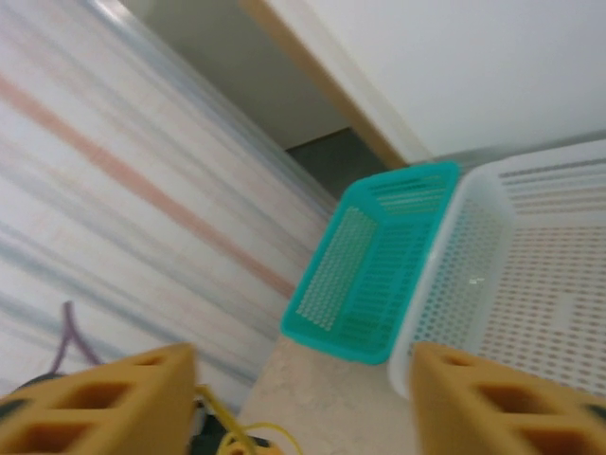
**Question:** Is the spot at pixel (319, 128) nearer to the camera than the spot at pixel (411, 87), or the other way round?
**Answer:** The spot at pixel (411, 87)

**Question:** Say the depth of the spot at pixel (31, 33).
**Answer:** 65.4 cm

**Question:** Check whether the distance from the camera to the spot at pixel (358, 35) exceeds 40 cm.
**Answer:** Yes

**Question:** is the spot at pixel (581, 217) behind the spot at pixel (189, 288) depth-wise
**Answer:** No

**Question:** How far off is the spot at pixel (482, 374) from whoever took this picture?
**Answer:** 7.4 cm

